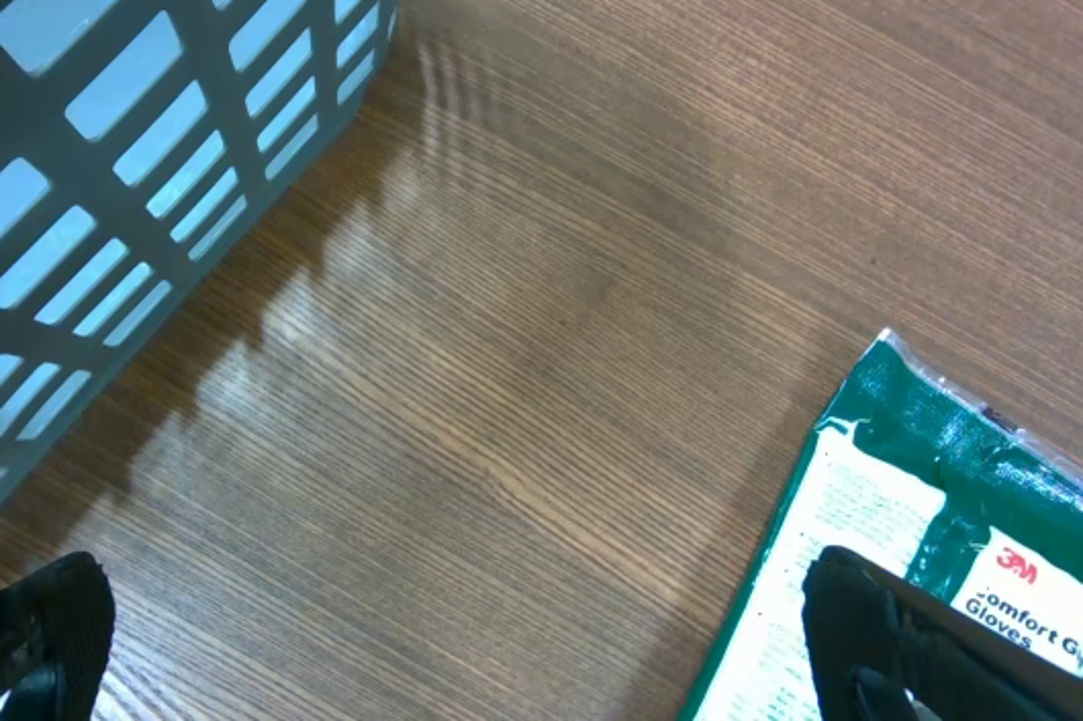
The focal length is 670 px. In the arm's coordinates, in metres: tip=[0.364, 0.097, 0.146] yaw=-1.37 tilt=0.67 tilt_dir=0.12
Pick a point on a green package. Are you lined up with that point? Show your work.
Green package: pixel (928, 487)
Going straight down, the gripper lands at: (427, 531)
Error right in the picture ≈ 0.195 m
Error up in the picture ≈ 0.019 m
Picture right, in the arm's axes = (cos(yaw), sin(yaw)) = (cos(-1.37), sin(-1.37)) = (0.199, -0.980)
Picture up, in the arm's axes = (-sin(yaw), cos(yaw)) = (0.980, 0.199)
Move = error right × picture right + error up × picture up = 0.195 × (0.199, -0.980) + 0.019 × (0.980, 0.199) = (0.057, -0.187) m
New position = tip + move = (0.364, 0.097) + (0.057, -0.187) = (0.421, -0.090) m
Length of the move = √(0.057² + (-0.187)²) = 0.195 m
Lined up (within 0.02 m)? 0.195 ≥ 0.02, so no
